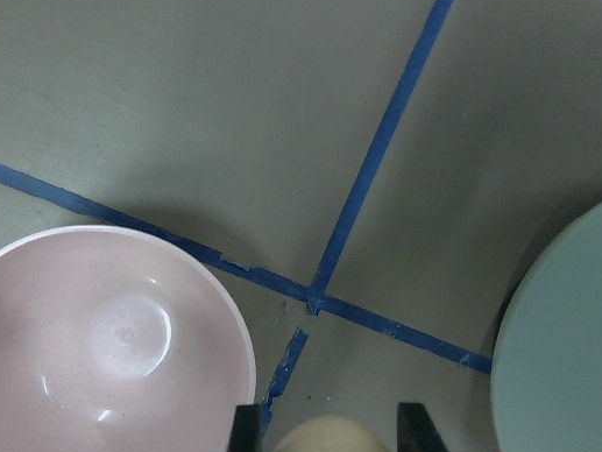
Question: What distance separates point (390,176) from the camera, in metres? Leave out the unit.
Answer: 0.324

Question: What distance is point (383,188) from the camera at, in metres? Leave out the unit.
Answer: 0.324

Question: What distance is point (182,79) from the camera at, in metres? Leave out the unit.
Answer: 0.304

Question: Can you tell how far point (332,154) is from the camera, in metres? Leave out the unit.
Answer: 0.318

Question: Depth to point (467,166), please. I need it in metres. Leave out the unit.
Answer: 0.328

